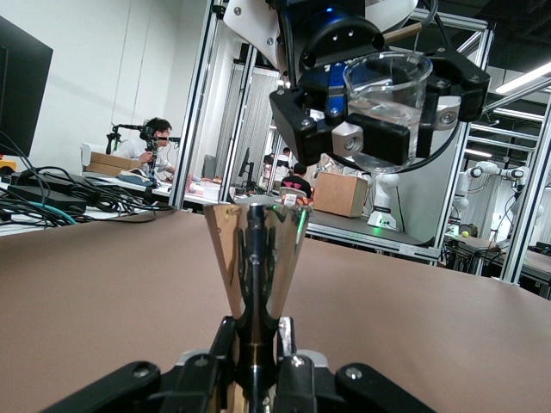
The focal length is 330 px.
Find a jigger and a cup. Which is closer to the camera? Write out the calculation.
Jigger: pixel (256, 238), depth ~ 11.6 cm
Cup: pixel (385, 82), depth ~ 21.3 cm
Comparison: 11.6 < 21.3
Closer: jigger
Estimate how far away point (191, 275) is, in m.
0.531
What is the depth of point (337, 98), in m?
0.228
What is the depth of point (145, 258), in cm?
56.8
